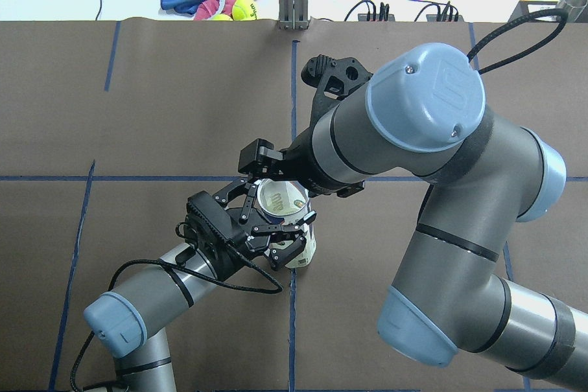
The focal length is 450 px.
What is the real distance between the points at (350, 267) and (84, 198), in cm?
52.7
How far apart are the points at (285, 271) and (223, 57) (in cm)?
51.1
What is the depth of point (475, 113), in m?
0.32
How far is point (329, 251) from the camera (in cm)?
84.4
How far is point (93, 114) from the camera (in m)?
0.94
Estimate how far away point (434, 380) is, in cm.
76.5
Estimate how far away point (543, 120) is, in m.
0.95
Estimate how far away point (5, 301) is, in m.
0.80
